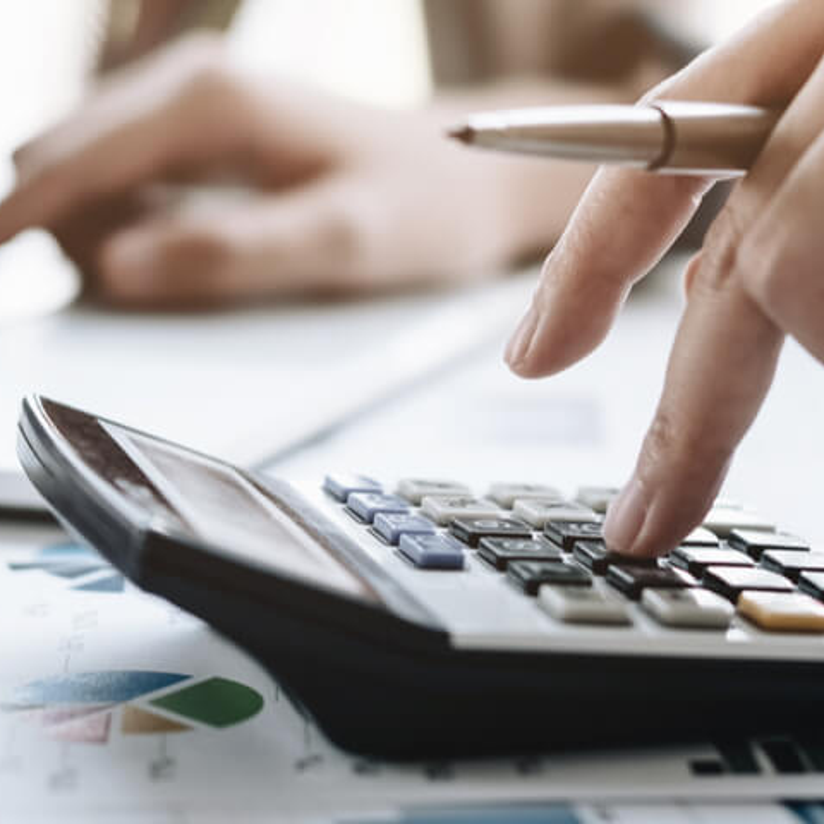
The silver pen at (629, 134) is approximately 1.0 cm in width.
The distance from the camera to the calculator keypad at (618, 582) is 37.4 cm.
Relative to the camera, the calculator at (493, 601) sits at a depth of 35.3 cm.
